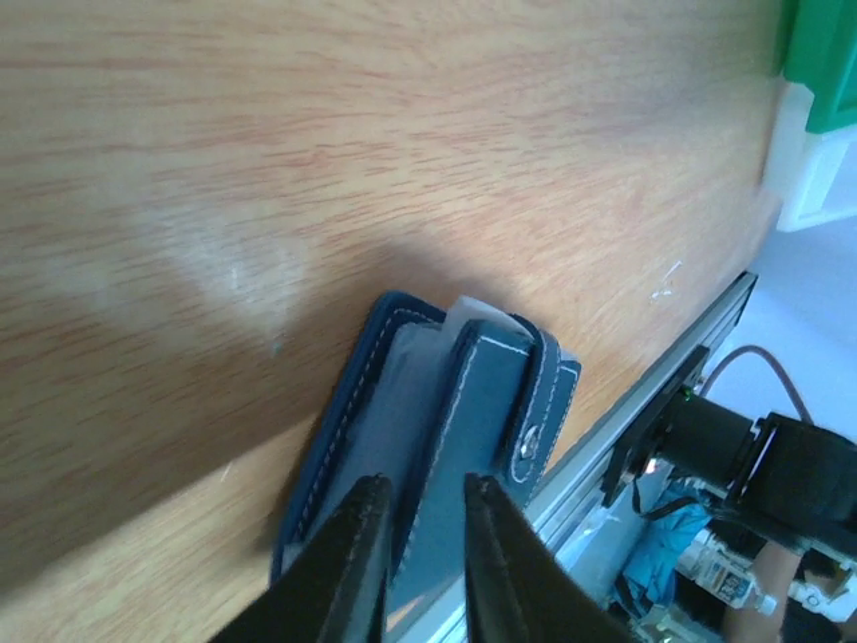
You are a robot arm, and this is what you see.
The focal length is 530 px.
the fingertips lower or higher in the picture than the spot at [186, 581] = higher
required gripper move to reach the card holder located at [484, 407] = right by 1.1 centimeters, up by 0.9 centimeters and forward by 1.7 centimeters
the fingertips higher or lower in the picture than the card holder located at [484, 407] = lower
